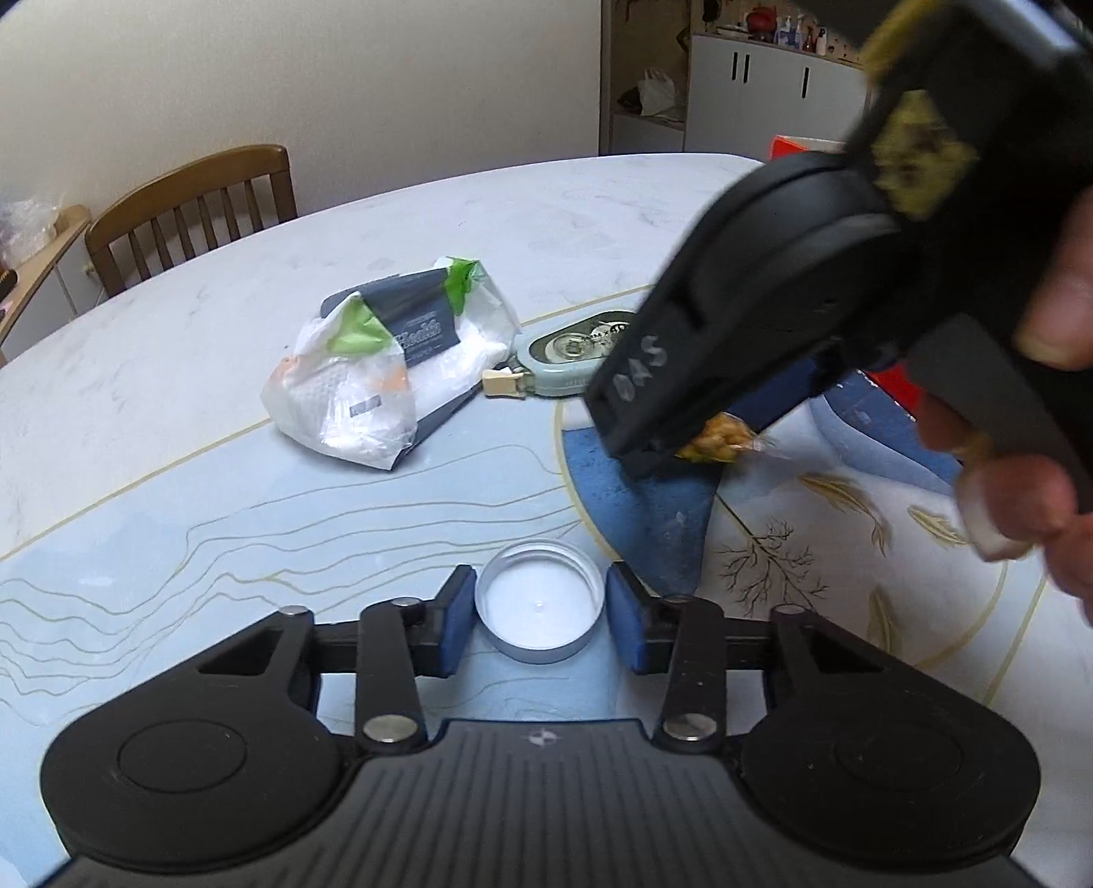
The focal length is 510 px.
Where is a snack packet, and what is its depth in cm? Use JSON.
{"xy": [718, 441], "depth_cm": 18.6}
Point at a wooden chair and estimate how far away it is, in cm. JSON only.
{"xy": [189, 187], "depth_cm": 71.7}
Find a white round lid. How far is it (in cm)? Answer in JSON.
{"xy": [540, 605], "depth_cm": 16.2}
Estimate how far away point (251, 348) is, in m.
0.275
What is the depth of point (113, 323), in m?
0.323
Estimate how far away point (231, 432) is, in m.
0.225
